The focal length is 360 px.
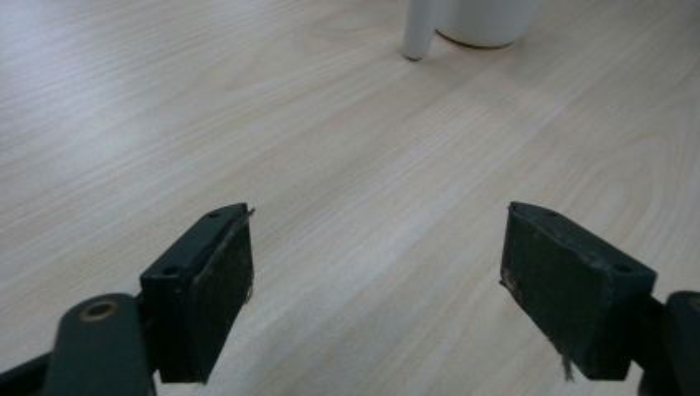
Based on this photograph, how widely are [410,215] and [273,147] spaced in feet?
0.244

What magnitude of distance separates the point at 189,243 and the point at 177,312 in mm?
16

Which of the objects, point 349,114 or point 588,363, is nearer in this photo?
point 588,363

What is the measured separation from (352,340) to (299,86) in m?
0.144

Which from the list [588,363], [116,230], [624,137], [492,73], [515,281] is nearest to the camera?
[588,363]

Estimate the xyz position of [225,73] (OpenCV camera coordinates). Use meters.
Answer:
(-0.073, -0.073, 0.209)

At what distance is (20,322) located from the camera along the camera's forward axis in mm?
121

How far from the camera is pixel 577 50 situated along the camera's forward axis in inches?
9.99

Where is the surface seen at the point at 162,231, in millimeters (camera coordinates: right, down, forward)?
(-76, 14, 145)

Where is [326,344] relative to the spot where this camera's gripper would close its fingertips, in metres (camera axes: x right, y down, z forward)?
(-0.018, 0.043, 0.010)

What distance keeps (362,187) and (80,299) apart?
11.7cm

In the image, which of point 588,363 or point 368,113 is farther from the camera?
point 368,113

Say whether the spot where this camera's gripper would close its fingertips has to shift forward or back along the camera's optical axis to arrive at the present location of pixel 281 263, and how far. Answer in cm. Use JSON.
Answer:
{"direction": "forward", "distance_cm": 2.7}

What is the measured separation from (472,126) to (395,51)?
78 mm

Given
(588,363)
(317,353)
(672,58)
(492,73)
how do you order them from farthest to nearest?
1. (672,58)
2. (492,73)
3. (317,353)
4. (588,363)

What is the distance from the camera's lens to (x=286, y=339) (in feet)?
0.406

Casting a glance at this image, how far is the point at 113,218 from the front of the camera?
14.7 centimetres

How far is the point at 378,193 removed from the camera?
0.539ft

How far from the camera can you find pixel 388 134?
18.8 cm

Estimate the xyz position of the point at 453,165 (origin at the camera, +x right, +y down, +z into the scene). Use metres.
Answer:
(0.051, -0.016, 0.178)

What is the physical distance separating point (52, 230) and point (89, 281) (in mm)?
31

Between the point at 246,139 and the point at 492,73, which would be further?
the point at 492,73

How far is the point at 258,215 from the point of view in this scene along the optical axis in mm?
153

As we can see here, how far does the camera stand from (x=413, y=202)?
163mm

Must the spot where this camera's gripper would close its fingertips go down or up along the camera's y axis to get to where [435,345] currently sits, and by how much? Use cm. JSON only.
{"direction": "down", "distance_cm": 4.5}

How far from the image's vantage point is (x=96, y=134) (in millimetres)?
174

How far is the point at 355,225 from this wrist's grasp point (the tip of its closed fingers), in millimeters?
41
